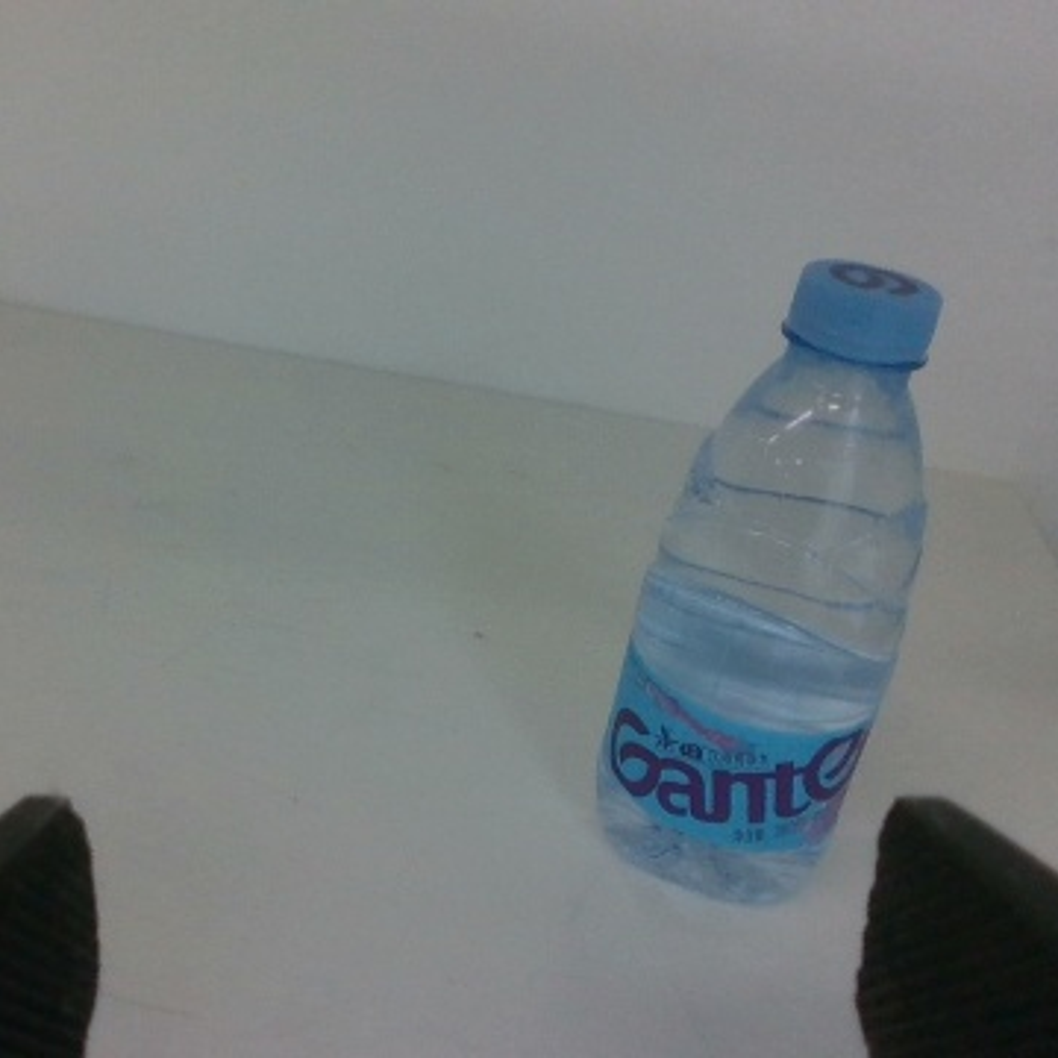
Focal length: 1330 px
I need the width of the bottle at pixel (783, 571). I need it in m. ~0.060 m.
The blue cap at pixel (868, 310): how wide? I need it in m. ~0.030 m.
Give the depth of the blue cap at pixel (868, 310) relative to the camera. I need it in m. ~0.288 m.
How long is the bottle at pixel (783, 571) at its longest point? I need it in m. ~0.164 m.
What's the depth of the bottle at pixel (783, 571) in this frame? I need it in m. ~0.313 m.
